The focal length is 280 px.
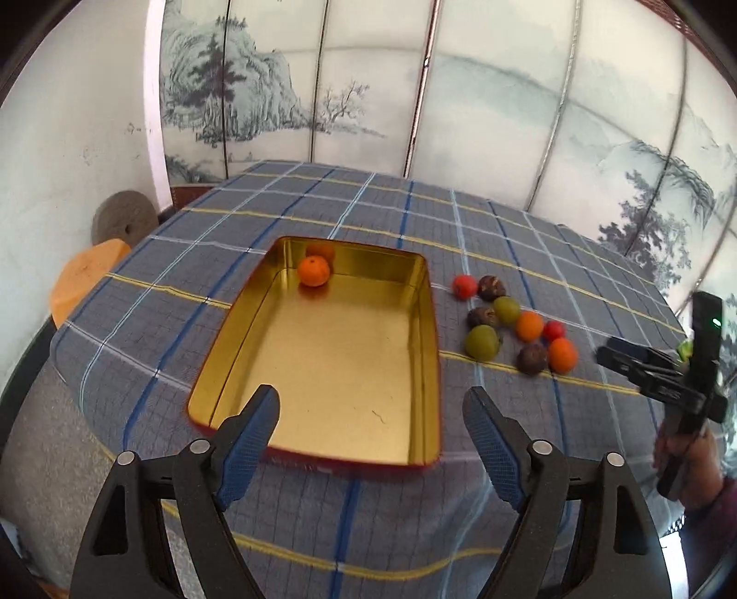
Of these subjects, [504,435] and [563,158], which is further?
[563,158]

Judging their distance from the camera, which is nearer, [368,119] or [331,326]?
[331,326]

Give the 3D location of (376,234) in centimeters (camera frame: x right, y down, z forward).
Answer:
(1.0, -12.2, 43.9)

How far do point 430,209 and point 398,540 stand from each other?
1.819 feet

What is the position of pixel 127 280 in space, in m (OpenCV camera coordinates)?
(-0.354, -0.045, 0.298)

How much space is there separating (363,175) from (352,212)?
237 mm

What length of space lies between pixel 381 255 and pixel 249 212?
28.7 centimetres

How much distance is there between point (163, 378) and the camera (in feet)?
0.702

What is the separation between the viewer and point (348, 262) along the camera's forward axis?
0.339 meters

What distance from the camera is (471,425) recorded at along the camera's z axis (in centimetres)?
10.1

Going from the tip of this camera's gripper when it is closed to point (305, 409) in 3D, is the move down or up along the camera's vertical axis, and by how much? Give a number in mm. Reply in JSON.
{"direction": "down", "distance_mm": 47}

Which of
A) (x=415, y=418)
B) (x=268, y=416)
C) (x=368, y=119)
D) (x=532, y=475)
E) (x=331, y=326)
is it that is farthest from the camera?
(x=368, y=119)

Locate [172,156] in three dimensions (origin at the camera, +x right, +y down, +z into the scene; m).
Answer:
(-1.160, -0.914, 1.179)

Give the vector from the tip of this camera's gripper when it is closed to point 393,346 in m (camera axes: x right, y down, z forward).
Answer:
(0.024, 0.000, 0.151)

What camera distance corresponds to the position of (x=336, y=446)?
20.3 centimetres

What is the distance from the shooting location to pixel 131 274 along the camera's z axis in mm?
309

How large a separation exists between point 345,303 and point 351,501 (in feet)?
0.675

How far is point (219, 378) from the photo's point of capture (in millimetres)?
213

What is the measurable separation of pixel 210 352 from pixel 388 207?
17.16 inches

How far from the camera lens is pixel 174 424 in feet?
0.614

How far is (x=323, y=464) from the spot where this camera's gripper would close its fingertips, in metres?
0.079

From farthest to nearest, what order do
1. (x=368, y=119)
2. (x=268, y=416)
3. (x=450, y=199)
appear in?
1. (x=368, y=119)
2. (x=450, y=199)
3. (x=268, y=416)

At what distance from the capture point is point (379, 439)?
21.1cm

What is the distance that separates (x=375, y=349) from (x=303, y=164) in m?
0.634

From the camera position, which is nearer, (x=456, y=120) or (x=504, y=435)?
(x=504, y=435)

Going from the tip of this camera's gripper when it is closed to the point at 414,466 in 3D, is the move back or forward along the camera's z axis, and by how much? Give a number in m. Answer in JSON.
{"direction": "forward", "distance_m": 0.027}

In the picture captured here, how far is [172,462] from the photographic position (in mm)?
62
